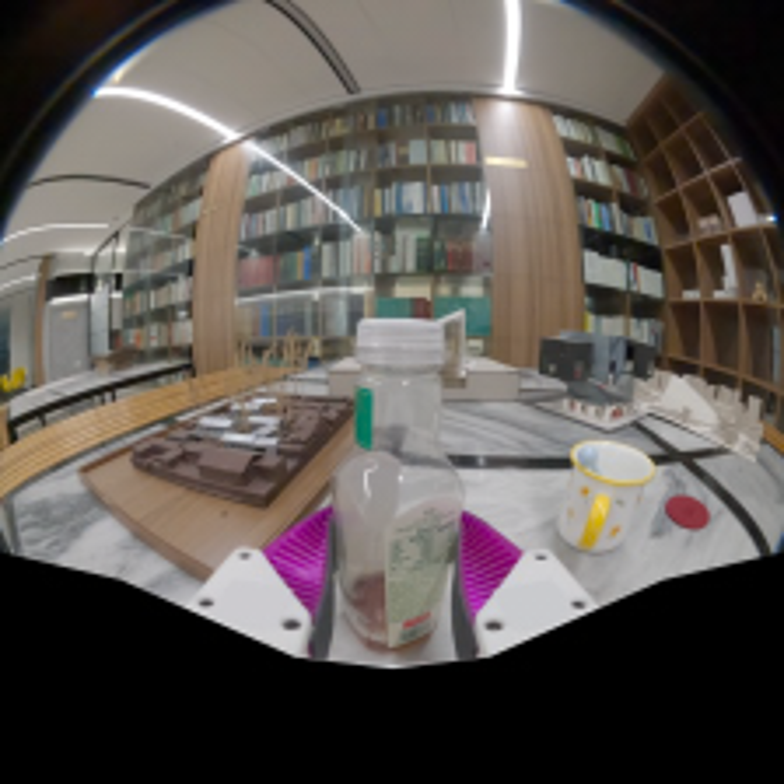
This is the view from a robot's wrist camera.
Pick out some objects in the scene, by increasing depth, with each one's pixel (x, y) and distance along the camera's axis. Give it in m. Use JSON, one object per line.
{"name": "white yellow mug", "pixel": [603, 498], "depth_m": 0.200}
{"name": "wooden board", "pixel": [190, 530], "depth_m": 0.250}
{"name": "brown architectural model", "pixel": [197, 456], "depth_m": 0.362}
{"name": "white architectural model", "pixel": [614, 414], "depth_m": 0.603}
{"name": "white architectural model", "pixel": [453, 323], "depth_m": 0.840}
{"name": "wooden board", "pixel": [533, 215], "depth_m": 1.904}
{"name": "book", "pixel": [418, 148], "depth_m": 1.953}
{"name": "book", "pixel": [477, 309], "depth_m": 2.187}
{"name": "wooden bookshelf", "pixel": [351, 211], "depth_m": 2.197}
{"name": "wooden board", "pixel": [215, 274], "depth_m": 2.554}
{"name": "wooden bookshelf", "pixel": [159, 260], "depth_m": 2.699}

